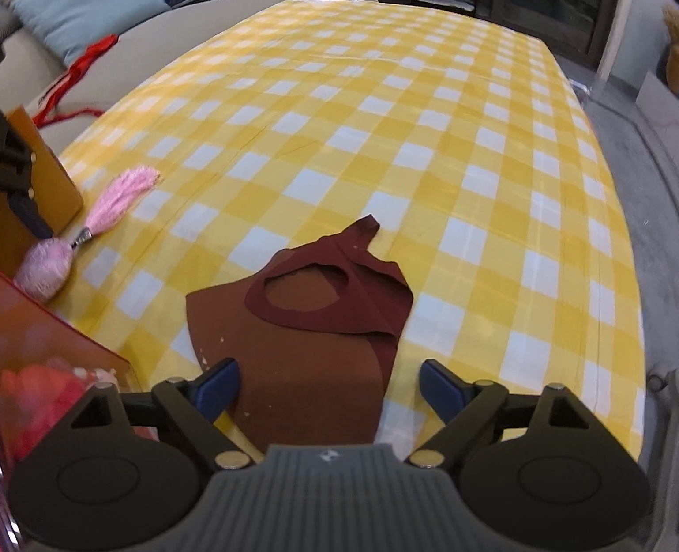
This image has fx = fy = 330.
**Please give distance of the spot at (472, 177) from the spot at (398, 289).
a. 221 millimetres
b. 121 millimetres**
b. 121 millimetres

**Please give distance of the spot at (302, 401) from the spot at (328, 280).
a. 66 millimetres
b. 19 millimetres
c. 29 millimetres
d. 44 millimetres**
a. 66 millimetres

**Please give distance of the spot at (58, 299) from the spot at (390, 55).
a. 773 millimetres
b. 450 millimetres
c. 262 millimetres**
b. 450 millimetres

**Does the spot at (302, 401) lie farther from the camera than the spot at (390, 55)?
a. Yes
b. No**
b. No

